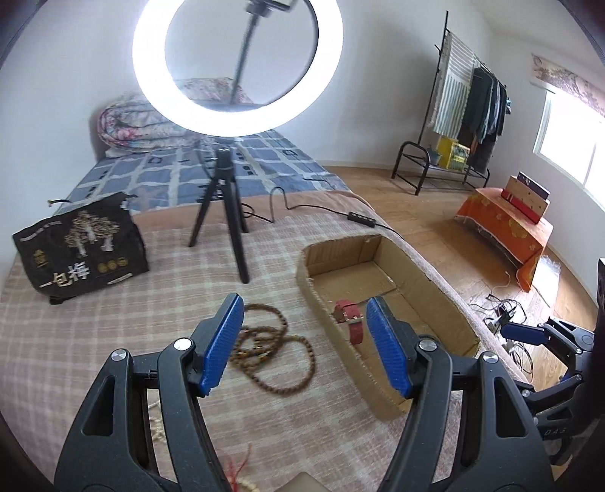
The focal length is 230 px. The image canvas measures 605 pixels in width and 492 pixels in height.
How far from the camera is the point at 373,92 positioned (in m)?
1.57

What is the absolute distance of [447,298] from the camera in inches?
11.30

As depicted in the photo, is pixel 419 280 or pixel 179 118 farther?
pixel 419 280

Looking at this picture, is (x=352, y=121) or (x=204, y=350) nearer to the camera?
(x=204, y=350)

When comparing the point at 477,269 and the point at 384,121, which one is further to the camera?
the point at 384,121

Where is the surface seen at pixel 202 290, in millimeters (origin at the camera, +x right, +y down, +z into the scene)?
(-151, 78, 319)

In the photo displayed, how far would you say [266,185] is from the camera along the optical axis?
0.67 m

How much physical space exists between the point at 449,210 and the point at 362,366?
1816mm

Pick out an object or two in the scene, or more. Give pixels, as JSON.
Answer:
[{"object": "black bag", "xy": [81, 255]}]

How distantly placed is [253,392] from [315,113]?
173.3 centimetres

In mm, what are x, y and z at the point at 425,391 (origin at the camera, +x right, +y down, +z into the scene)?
(36, 45, 50)

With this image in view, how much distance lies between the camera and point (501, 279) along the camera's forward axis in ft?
3.22

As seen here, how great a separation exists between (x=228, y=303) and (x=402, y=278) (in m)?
0.33

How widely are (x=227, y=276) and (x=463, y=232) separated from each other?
5.230 feet

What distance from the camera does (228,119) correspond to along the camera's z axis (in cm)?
24.7

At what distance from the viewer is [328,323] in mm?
267

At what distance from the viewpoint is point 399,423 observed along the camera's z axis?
0.19 meters

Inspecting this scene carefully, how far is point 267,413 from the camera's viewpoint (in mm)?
197
